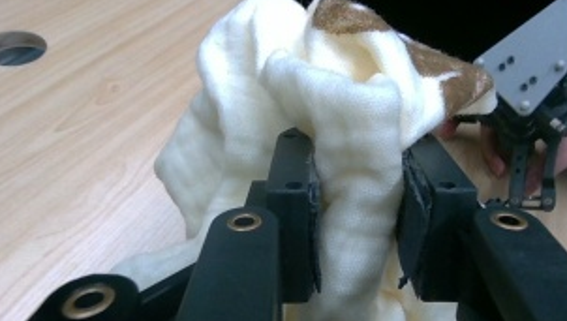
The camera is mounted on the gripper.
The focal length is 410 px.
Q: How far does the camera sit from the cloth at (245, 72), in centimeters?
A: ~12.0 cm.
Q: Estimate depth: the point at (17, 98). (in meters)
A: ~0.348 m.
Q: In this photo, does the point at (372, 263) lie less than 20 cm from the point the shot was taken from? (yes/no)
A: Yes.
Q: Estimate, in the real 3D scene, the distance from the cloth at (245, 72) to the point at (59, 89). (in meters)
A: ~0.299 m.
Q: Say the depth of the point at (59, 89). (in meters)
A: ~0.360 m.
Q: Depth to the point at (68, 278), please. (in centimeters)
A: ~26.3 cm.
